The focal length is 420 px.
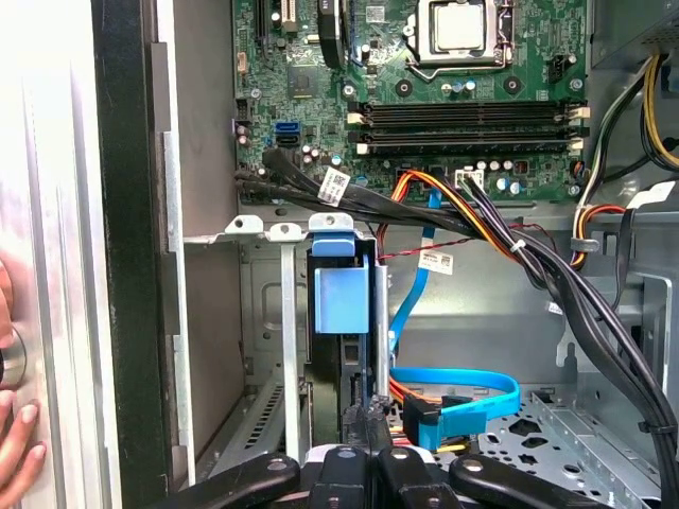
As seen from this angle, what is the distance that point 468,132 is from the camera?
0.943 feet

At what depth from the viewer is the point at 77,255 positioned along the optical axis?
1.100 feet

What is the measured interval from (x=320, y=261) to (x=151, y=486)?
10.7 centimetres

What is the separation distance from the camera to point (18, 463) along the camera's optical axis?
33.1 centimetres

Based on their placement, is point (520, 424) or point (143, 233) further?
point (520, 424)

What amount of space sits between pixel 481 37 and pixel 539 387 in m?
0.259

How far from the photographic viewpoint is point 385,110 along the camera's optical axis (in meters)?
0.287

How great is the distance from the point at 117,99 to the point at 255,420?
0.626ft

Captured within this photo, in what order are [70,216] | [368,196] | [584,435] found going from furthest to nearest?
[70,216], [584,435], [368,196]

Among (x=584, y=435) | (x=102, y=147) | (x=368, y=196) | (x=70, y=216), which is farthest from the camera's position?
(x=70, y=216)

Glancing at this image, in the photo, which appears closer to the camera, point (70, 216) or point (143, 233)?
point (143, 233)

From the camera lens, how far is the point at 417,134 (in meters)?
0.288

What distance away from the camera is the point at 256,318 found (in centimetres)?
32.4

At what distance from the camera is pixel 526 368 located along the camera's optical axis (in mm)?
323

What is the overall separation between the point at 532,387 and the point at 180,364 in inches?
10.67

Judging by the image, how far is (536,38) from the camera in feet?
0.939

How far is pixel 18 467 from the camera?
1.088 feet

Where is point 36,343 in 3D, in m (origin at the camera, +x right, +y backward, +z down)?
(-0.249, -0.343, 0.068)

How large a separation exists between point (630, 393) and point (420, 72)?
22.8 cm

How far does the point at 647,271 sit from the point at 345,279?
0.179m

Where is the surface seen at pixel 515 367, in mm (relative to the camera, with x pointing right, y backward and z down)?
(137, -323, 83)

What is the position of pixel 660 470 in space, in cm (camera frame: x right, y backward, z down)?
(14.6, -18.9, 9.5)

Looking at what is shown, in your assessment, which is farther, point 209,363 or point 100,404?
point 100,404
